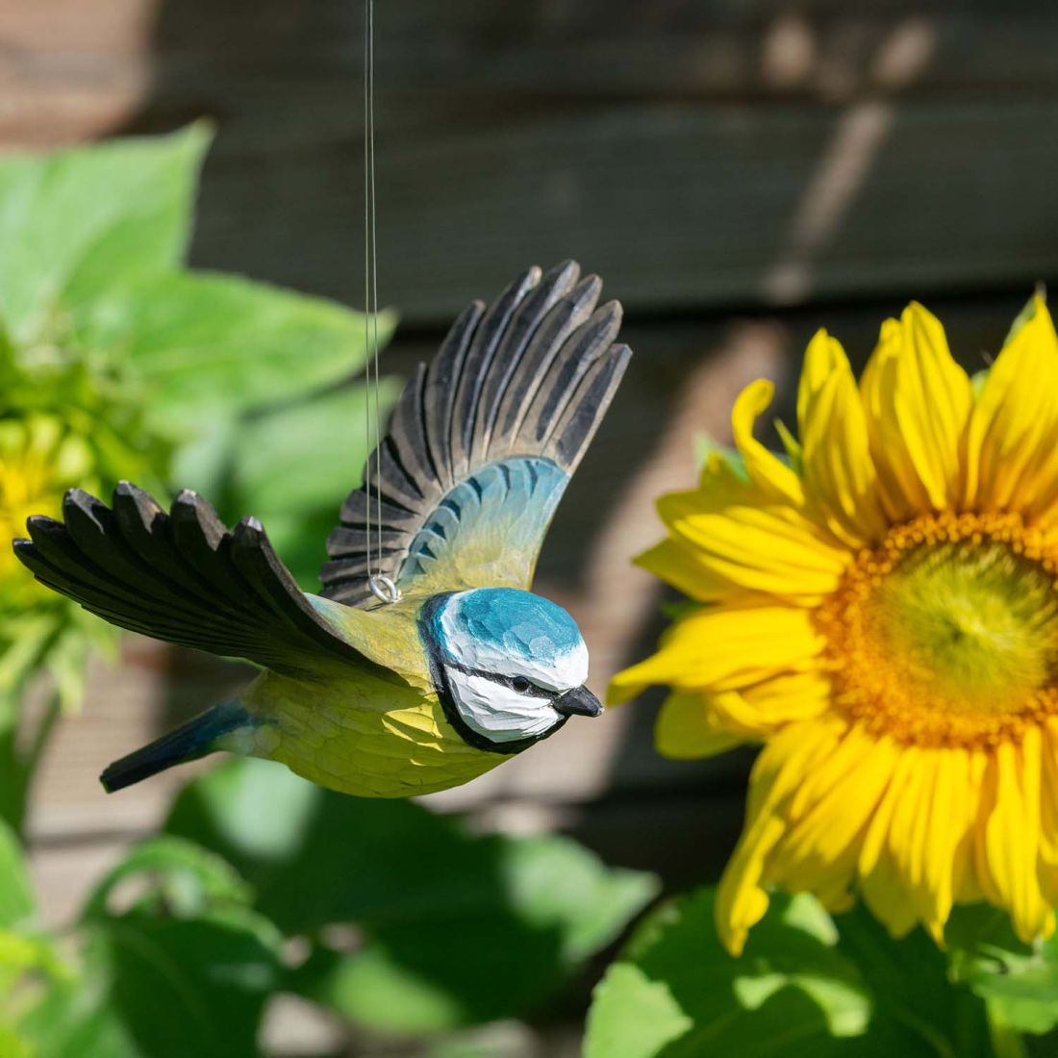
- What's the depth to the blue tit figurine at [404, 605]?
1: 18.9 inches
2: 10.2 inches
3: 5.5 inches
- 1
